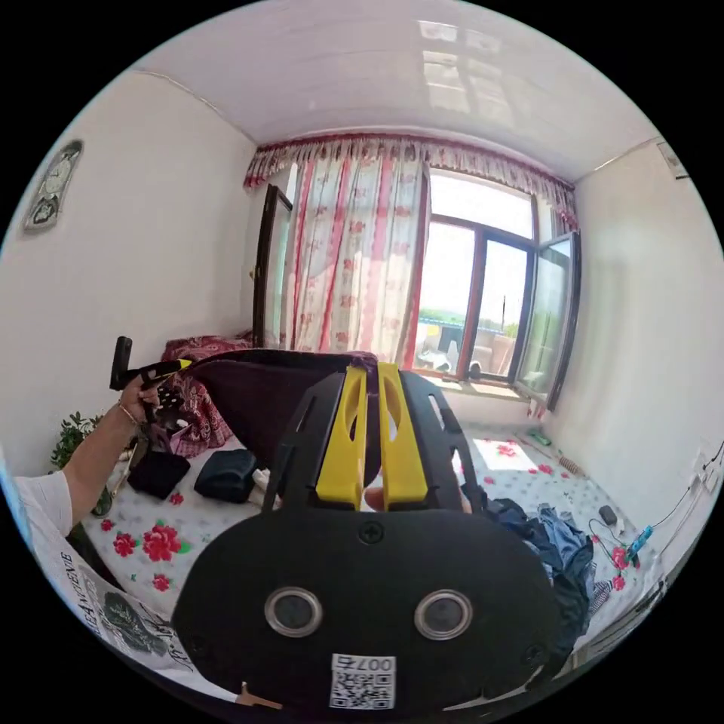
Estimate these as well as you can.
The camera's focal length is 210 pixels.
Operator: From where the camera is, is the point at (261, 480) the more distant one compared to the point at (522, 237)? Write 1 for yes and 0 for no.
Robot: 0
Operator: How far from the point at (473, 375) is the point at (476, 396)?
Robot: approx 0.33 m
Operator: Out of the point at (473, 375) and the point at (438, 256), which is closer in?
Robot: It looks like the point at (438, 256) is nearer.
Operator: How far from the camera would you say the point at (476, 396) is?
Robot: Close to 1.89 m.
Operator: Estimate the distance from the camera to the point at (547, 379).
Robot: Looks like 1.61 m.
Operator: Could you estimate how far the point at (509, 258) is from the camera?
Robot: About 1.80 m.
